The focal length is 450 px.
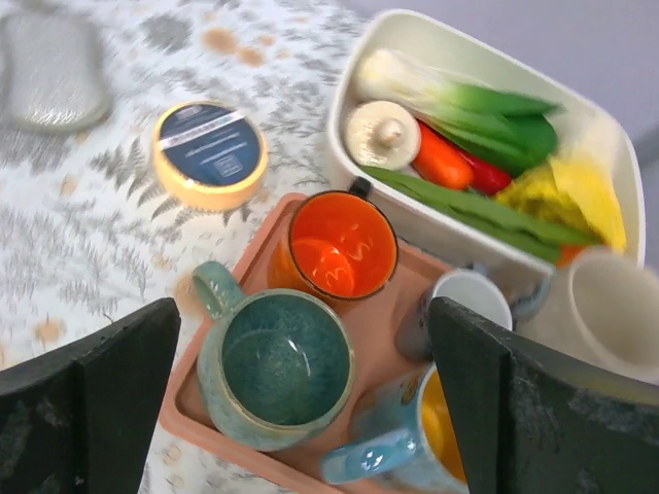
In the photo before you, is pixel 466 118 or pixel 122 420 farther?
pixel 466 118

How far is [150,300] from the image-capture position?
0.37 metres

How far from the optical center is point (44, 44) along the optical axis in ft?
1.38

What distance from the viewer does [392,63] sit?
47.6cm

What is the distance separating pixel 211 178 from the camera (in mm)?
392

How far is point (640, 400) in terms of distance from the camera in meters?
0.07

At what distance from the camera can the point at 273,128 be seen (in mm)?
488

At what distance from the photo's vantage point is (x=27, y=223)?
360 millimetres

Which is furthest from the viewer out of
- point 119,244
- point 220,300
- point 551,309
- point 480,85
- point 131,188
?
point 480,85

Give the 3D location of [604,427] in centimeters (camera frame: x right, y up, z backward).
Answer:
(3.9, -2.6, -6.4)

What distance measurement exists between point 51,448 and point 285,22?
59.0 centimetres

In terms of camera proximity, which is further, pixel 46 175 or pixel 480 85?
pixel 480 85

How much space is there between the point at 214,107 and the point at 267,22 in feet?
0.66

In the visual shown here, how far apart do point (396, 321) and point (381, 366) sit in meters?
0.05

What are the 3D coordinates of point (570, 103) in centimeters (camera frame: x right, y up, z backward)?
(27.3, 16.3, -51.9)

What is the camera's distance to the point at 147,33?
0.49 metres

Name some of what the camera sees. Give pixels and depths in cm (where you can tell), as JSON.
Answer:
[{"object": "blue mug", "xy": [400, 443], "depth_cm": 26.1}, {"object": "cream cup", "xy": [611, 314], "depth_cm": 35.0}, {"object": "small pale cup", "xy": [472, 298]}, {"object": "pink tray", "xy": [394, 309], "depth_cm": 42.0}, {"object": "green mug", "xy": [281, 365], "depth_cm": 35.7}, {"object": "orange mug", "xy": [340, 245], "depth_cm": 39.7}]

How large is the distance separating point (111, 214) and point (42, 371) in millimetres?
340
